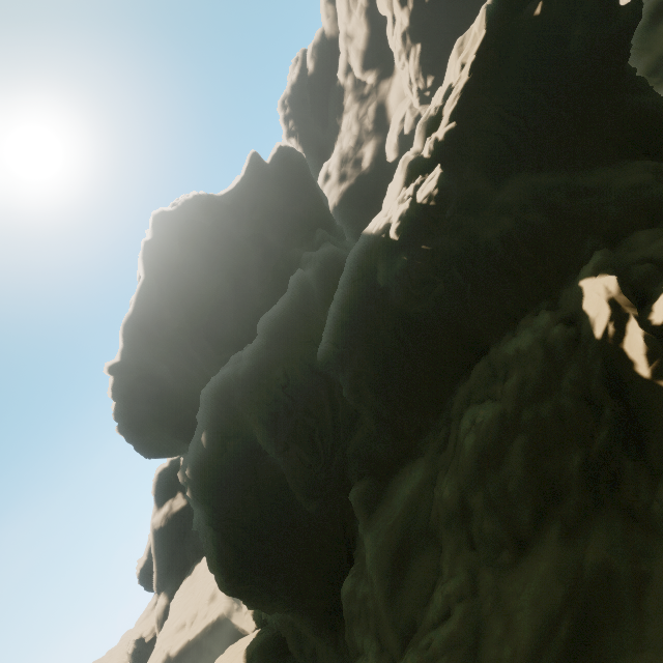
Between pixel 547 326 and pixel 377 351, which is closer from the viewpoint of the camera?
pixel 547 326

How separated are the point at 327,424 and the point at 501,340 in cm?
1254

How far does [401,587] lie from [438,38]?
72205mm

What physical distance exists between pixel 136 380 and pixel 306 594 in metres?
34.2

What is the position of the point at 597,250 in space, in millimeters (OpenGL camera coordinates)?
(11429, 3498, -14258)

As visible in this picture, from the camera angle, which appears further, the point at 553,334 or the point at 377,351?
the point at 377,351

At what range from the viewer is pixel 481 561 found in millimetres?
12516

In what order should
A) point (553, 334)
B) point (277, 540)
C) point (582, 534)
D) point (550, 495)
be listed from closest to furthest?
point (582, 534), point (550, 495), point (553, 334), point (277, 540)

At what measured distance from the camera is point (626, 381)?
10.5 m

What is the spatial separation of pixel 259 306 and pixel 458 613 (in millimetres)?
34848

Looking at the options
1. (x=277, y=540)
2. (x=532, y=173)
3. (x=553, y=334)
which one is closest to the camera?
(x=553, y=334)

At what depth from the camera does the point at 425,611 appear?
13.2 meters

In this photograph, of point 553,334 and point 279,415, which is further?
point 279,415

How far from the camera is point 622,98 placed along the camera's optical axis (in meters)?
16.9

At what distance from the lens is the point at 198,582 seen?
3125 inches

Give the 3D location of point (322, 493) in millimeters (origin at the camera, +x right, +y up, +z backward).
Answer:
(-613, -11279, -23062)

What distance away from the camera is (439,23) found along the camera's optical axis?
172ft

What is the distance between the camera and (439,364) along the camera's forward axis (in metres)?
19.2

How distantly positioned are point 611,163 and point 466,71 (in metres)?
9.04

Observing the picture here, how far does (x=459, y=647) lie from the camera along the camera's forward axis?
10938 mm

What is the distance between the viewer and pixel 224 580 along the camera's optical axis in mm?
22172

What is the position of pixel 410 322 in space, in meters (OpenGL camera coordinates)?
(4.78, 0.53, -20.02)

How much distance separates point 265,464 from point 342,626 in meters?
12.3
